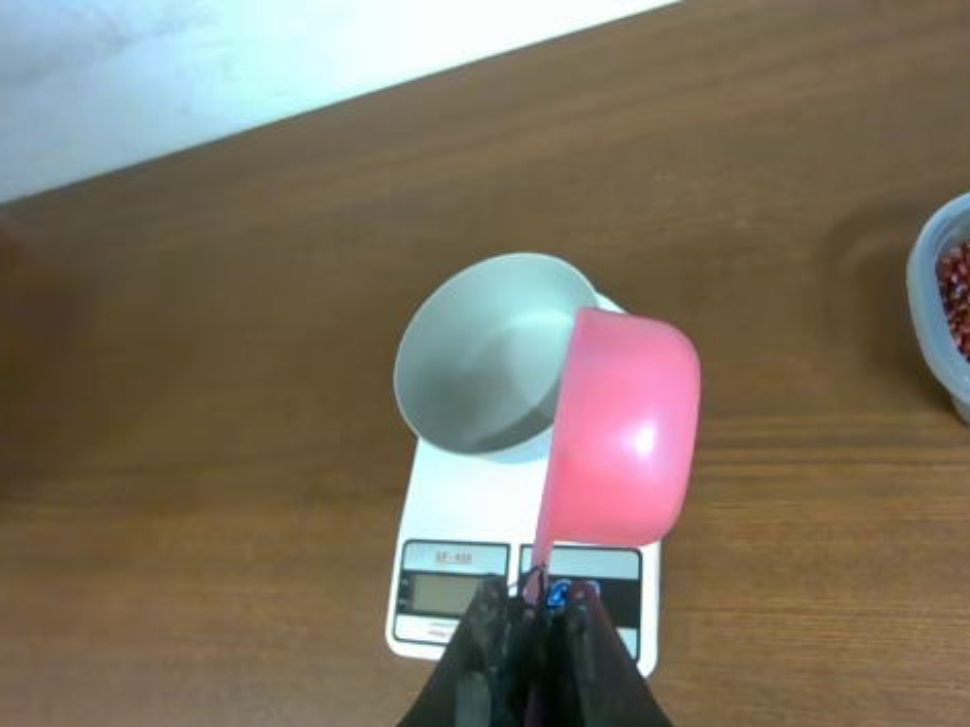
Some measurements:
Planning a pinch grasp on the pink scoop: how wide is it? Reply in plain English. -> I'd say 2.3 cm.
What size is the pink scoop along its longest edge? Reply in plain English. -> I'd put the pink scoop at 3.9 cm.
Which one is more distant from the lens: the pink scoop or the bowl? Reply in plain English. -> The bowl, it's more distant.
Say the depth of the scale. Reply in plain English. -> About 37.6 cm from the camera.
